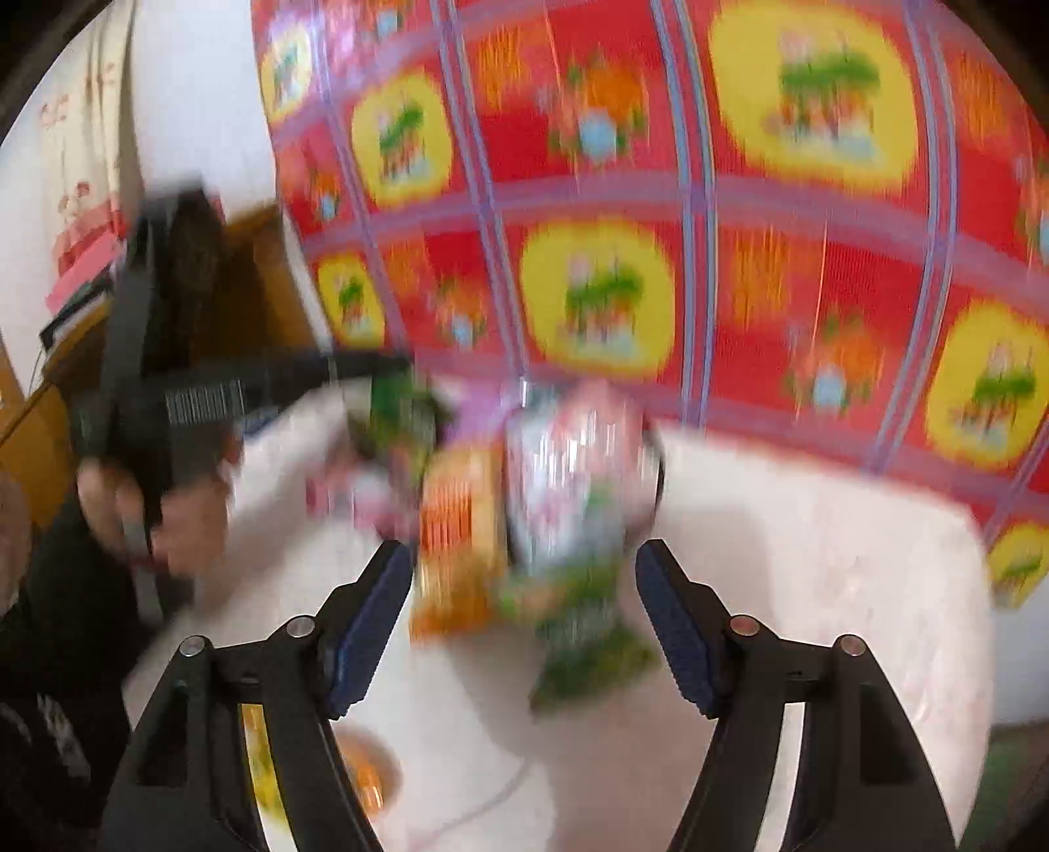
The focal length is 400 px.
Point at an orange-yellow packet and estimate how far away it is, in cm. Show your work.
Position in the image: (460, 513)
Edges: (419, 539), (506, 547)
Size in the image = √((506 - 419)² + (547 - 539)²) = 87 px
Physical size ≈ 3.8 cm
Distance from the camera = focal length × physical size / size in the image = 400 × 3.8 / 87 = 17.5 cm
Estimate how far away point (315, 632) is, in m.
0.069
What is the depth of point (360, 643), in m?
0.073
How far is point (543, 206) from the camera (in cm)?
23.4
